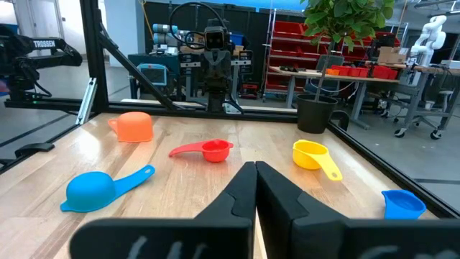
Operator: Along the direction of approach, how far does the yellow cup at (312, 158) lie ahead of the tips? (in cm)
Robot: About 31.1 centimetres
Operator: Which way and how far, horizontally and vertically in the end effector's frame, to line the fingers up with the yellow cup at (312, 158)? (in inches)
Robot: Right: 5.8 inches, down: 6.0 inches
